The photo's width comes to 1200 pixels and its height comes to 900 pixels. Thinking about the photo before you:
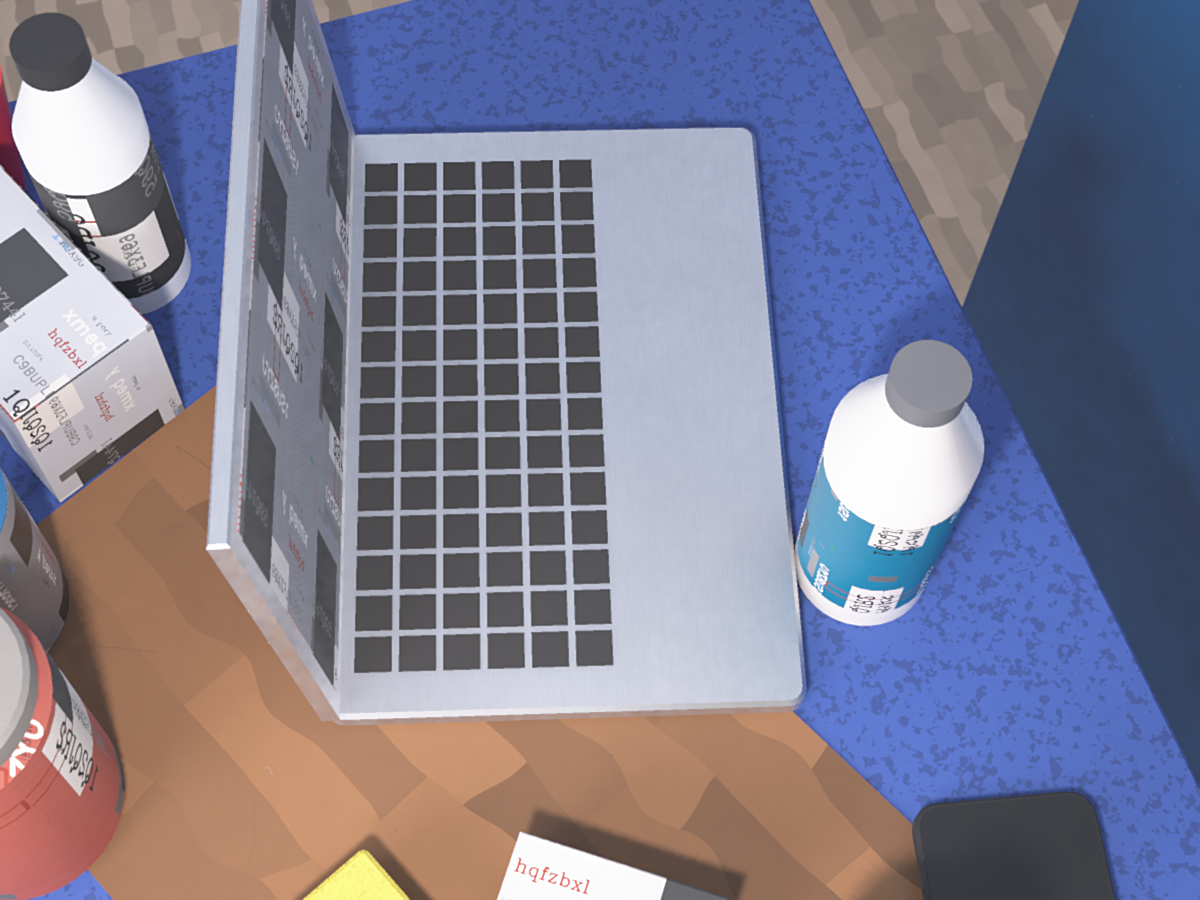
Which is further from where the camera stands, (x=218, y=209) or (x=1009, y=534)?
(x=218, y=209)

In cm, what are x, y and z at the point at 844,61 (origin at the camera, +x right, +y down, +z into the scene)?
(26.4, -42.0, 198.4)

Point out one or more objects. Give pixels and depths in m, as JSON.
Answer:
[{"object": "bottle", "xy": [889, 486], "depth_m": 0.700}]

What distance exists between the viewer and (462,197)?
893mm

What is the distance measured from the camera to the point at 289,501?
705 millimetres

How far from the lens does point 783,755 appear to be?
0.785 meters

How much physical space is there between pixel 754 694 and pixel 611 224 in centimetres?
24.6

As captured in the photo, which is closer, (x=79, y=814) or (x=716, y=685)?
(x=79, y=814)

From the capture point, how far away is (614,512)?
0.821 meters

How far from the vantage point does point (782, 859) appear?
765 millimetres

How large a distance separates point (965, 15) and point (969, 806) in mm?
1417

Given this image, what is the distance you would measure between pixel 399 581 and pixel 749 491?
162 mm

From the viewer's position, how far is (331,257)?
2.707 ft

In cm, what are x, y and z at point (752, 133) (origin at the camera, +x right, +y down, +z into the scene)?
(7.6, -15.8, 91.7)

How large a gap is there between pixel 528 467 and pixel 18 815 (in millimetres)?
272

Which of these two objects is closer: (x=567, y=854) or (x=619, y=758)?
(x=567, y=854)

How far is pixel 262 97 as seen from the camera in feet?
2.314

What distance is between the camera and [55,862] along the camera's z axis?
72.3cm
